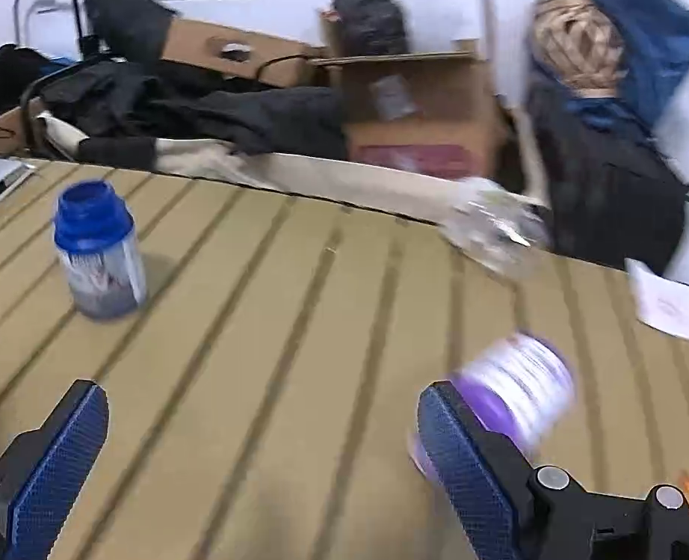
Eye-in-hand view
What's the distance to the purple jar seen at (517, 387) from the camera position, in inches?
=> 9.2 inches
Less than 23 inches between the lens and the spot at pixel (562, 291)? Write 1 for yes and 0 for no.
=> 1
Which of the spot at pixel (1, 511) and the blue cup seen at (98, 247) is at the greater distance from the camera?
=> The blue cup seen at (98, 247)
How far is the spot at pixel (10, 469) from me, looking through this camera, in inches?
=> 2.6 inches
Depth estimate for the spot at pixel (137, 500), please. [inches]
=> 8.6 inches
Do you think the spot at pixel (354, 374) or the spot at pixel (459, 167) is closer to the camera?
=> The spot at pixel (354, 374)
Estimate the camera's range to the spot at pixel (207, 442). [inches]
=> 10.1 inches
